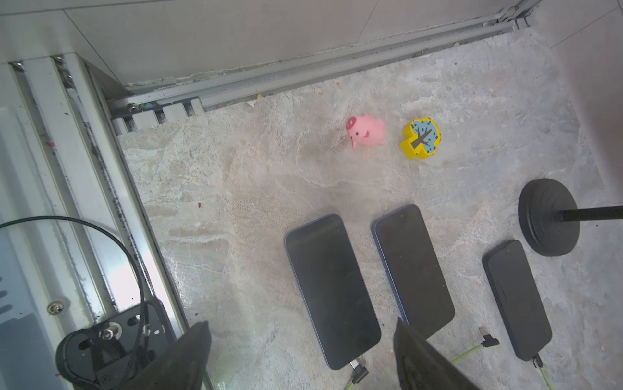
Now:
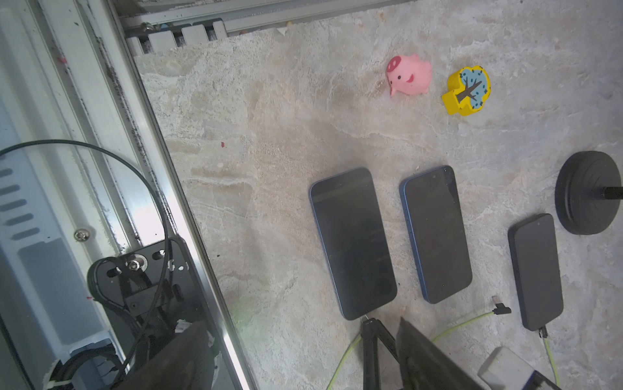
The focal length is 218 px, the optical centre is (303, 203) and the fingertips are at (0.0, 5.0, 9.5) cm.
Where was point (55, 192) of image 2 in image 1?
[32, 267]
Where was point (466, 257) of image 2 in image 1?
[444, 290]
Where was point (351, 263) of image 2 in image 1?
[331, 309]
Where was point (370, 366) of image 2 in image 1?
out of view
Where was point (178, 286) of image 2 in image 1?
[154, 352]
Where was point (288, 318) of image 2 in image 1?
[271, 375]
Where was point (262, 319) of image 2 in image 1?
[243, 378]
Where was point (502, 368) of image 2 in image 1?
out of view
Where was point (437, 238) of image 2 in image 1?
[414, 274]
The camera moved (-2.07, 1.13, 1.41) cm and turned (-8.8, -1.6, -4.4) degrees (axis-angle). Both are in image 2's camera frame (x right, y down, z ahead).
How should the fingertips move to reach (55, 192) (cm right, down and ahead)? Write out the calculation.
Same point in image 1: (32, 267)
Lens distortion: small, but non-square pixels can throw off triangulation
Estimated depth: about 16.6 cm
Right of the camera = (x - centre x) * depth / focal length = (55 - 303) * 16.6 / 218 = -18.9 cm
Down from the camera = (y - centre y) * depth / focal length = (192 - 203) * 16.6 / 218 = -0.8 cm
From the fingertips = (right, down, depth) - fingertips = (-18.9, -0.8, 16.6) - (0.0, 5.0, 9.5) = (-18.9, -5.8, 7.1) cm
Is that point where the fingertips would close? no
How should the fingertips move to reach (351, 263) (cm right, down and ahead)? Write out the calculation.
Same point in image 1: (331, 309)
Lens distortion: small
With the camera's turn undone = (331, 309) rotated by (8.8, 1.6, 4.4) degrees = (329, 272)
Disparity in x = 329 - 351 = -22 px
Pixels from centre = 329 - 303 = 26 px
Depth = (focal length * move right - pixels from centre * move ahead) / disparity = (218 * (-2.07) - 26 * 1.41) / (-22) = (-451.26 - 36.66) / (-22) = -487.92 / (-22) = 22.2 cm
Right of the camera: about 5.0 cm
Down from the camera: about 5.7 cm
From the fingertips = (right, down, depth) - fingertips = (5.0, 5.7, 22.2) - (0.0, 5.0, 9.5) = (5.0, 0.7, 12.7) cm
Is that point where the fingertips would close? no
